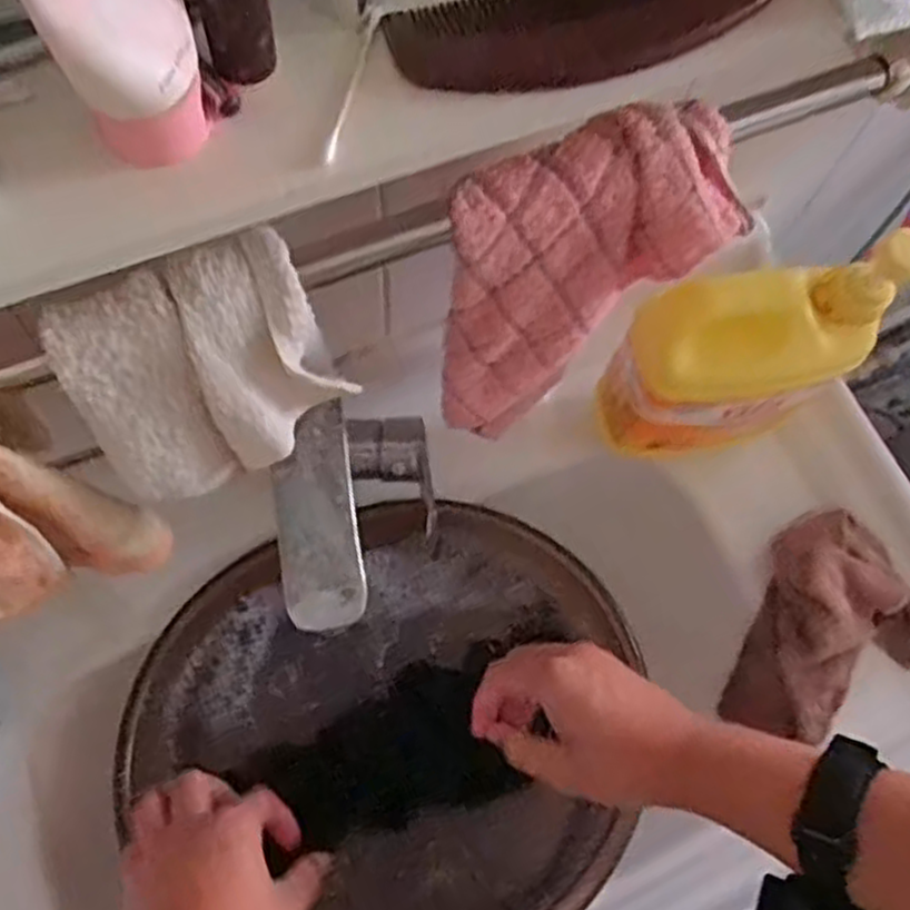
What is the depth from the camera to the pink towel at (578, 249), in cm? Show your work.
Edge pixels: (442, 366), (729, 131)
True size across the line of sight ≈ 19.9 cm
Size in pixels = √((729 - 442)² + (366 - 131)²) = 371 px
Focal length ≈ 860 px
Depth = focal length · true size / size in pixels = 860 · 19.9 / 371 = 46.1 cm
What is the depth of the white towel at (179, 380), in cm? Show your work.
Edge pixels: (78, 413), (313, 313)
True size across the line of sight ≈ 11.2 cm
Size in pixels = √((313 - 78)² + (413 - 313)²) = 255 px
Depth = focal length · true size / size in pixels = 860 · 11.2 / 255 = 37.8 cm
